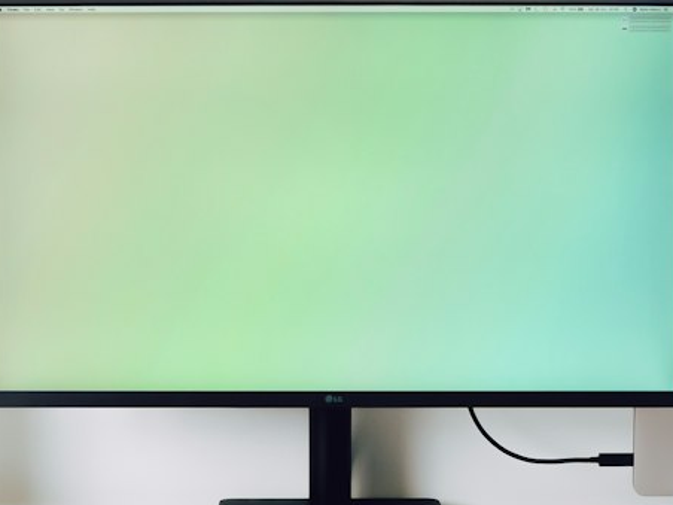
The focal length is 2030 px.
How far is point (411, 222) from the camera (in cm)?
170.0
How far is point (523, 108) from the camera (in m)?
1.696
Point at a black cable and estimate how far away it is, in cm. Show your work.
Position in the image: (526, 459)
Edge pixels: (477, 429), (629, 467)
Size in the image = sqrt((629 - 477)**2 + (467 - 429)**2) = 157 px
Physical size ~ 14.2 cm
Distance from the camera = focal length * physical size / size in the image = 2030 * 14.2 / 157 = 183.6 cm
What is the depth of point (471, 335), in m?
1.709
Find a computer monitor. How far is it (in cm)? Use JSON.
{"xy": [334, 204], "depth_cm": 170.0}
